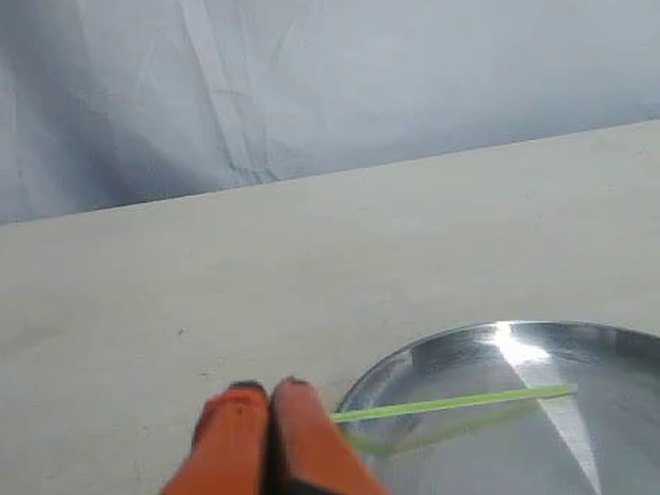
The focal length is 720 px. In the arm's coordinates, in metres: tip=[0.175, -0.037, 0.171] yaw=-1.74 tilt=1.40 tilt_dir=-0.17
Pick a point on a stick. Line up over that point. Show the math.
Stick: pixel (453, 402)
Where the gripper would land: below the image
Gap right in the image ≈ 0.102 m
Gap up in the image ≈ 0.212 m
Image right, in the arm's axes = (cos(yaw), sin(yaw)) = (cos(-1.74), sin(-1.74)) = (-0.168, -0.986)
Image up, in the arm's axes = (-sin(yaw), cos(yaw)) = (0.986, -0.168)
Move = gap right * image right + gap up * image up = 0.102 * (-0.168, -0.986) + 0.212 * (0.986, -0.168) = (0.192, -0.136) m
New position = tip + move = (0.175, -0.037) + (0.192, -0.136) = (0.367, -0.173) m
Distance to move = sqrt(0.192^2 + (-0.136)^2) = 0.235 m
Lined up already (within 0.02 m)? 0.235 >= 0.02, so no
